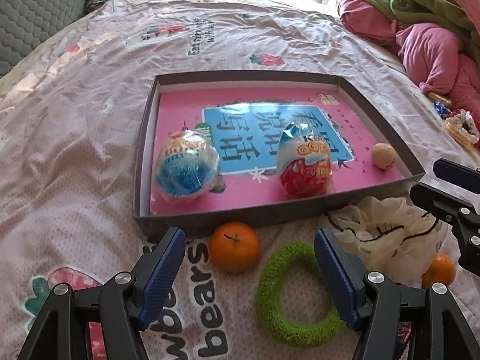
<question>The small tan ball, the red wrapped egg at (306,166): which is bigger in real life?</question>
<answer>red wrapped egg</answer>
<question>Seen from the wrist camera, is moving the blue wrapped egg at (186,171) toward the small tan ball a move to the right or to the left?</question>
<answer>right</answer>
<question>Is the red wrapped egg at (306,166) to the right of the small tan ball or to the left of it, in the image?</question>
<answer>left</answer>
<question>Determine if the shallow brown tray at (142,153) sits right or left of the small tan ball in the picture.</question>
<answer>left</answer>
